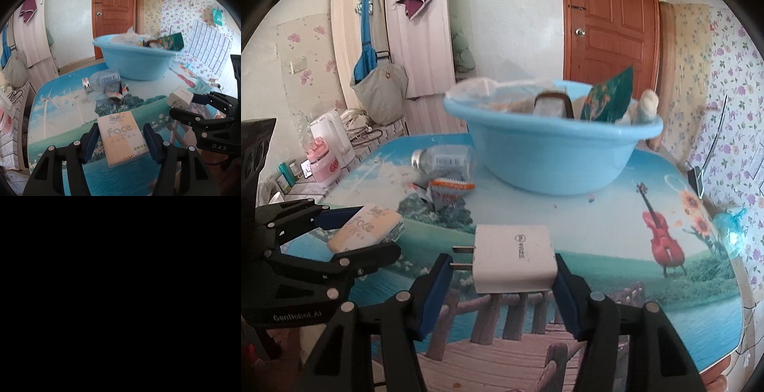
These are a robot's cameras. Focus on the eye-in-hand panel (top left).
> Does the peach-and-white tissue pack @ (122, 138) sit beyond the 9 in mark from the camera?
nope
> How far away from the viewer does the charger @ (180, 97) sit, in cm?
about 12.5 cm
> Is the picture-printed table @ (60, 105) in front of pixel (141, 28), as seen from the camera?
yep
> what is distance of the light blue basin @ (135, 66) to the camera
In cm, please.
about 18.1 cm
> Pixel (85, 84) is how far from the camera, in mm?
about 174 mm
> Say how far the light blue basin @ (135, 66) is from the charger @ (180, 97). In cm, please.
about 10.8 cm
